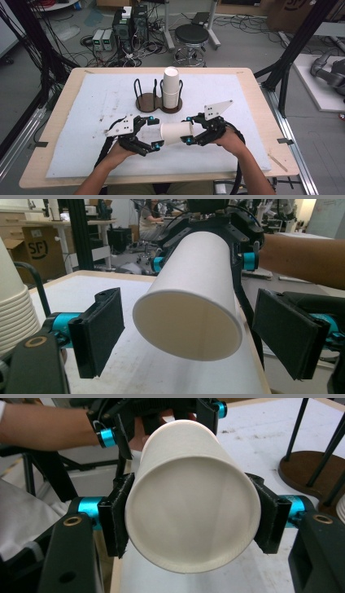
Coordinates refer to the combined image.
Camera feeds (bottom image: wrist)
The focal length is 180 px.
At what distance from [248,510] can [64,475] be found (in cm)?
51.7

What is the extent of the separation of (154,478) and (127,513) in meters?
0.020

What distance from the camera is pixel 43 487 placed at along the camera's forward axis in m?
1.448

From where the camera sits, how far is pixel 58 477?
472 millimetres

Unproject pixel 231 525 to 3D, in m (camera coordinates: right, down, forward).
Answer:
(0.027, 0.014, 0.081)

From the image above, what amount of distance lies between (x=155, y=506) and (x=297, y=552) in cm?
6.2

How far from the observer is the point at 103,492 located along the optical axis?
4.177ft

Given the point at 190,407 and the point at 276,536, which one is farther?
the point at 190,407

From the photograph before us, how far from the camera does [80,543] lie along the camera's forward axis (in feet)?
0.191

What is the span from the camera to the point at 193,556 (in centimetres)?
8.7

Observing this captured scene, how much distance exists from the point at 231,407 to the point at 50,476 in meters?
0.556

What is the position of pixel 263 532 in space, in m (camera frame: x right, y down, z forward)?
(0.043, 0.018, 0.083)

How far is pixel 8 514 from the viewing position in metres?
0.263

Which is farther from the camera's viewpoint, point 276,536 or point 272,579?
point 272,579

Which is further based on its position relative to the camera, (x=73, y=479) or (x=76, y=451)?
(x=76, y=451)

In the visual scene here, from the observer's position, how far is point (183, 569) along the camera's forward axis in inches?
3.44

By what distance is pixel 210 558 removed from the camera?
3.44 inches

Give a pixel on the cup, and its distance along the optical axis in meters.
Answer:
(191, 516), 0.079 meters
